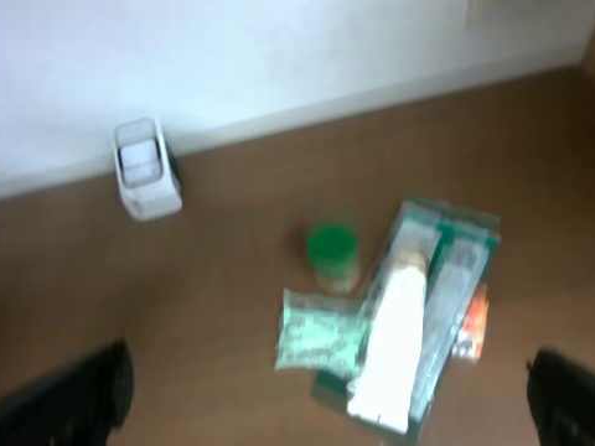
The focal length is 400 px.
Project the fingertip-to-green-lidded jar seen at (332,247) vector onto the approach axis: how long is it?
A: 38 cm
B: 20 cm
=> A
Would lining up on the green-lidded jar seen at (332,247) mean heading right?
A: Yes
B: No
=> A
